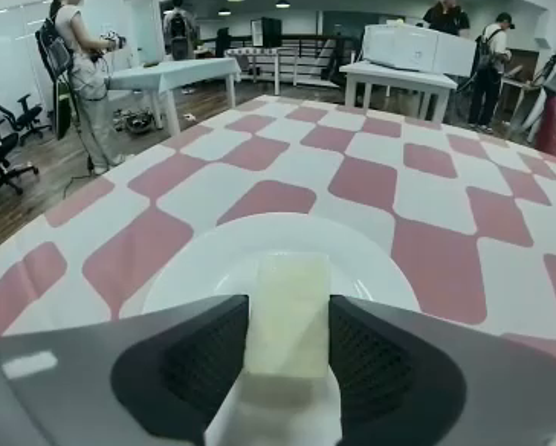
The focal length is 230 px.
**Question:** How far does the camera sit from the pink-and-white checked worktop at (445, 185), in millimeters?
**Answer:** The depth is 216 millimeters.

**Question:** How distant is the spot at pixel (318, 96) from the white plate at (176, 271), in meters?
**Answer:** The distance is about 3.878 meters.

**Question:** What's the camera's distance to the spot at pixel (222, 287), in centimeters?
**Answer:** It's 14.1 centimeters away.

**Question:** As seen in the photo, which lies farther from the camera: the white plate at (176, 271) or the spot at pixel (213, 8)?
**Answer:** The spot at pixel (213, 8), by depth.

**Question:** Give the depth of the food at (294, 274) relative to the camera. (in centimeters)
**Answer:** Around 11.2 centimeters.

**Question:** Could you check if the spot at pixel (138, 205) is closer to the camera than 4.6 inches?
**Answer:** no

